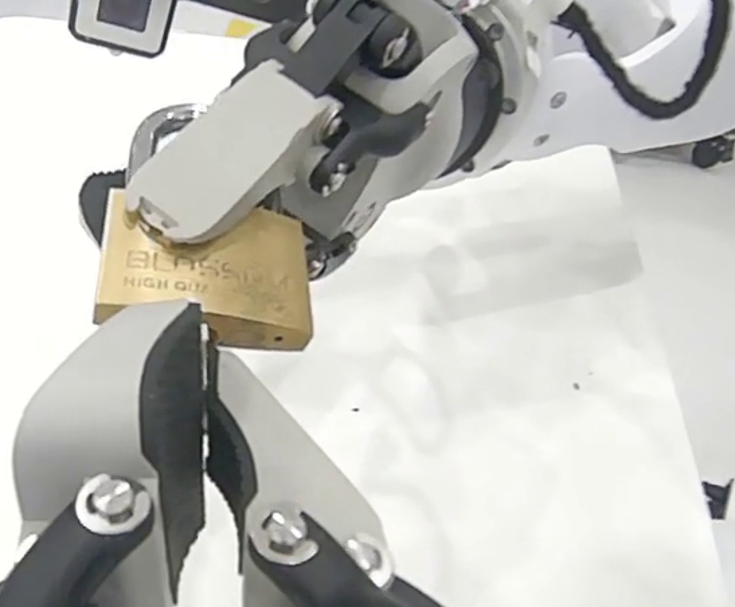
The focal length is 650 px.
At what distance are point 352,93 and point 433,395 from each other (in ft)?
0.675

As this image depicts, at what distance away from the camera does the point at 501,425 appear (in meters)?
0.333

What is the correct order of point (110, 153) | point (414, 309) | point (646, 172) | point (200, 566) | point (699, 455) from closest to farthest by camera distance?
point (200, 566) < point (414, 309) < point (110, 153) < point (699, 455) < point (646, 172)

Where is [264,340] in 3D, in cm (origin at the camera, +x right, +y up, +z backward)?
(-2.1, -0.7, -13.2)

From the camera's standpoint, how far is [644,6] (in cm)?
31.5

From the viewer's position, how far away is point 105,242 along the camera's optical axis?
12.5 cm

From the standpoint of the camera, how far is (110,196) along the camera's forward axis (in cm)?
13.1

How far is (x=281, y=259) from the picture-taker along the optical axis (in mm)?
139

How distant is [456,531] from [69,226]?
0.295 meters

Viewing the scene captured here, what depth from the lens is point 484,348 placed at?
1.218ft

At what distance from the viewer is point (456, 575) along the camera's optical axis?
10.52 inches

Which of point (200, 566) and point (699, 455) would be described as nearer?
point (200, 566)

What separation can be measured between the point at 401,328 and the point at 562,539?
136 millimetres

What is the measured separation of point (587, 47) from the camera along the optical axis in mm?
253

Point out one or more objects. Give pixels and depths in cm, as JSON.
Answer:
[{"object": "key", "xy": [207, 337], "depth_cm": 12.8}, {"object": "brass padlock", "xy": [202, 279], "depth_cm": 12.7}]

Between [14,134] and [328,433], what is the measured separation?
1.155ft

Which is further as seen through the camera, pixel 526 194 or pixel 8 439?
pixel 526 194

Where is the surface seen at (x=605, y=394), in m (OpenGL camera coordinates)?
(0.122, -0.048, -0.361)
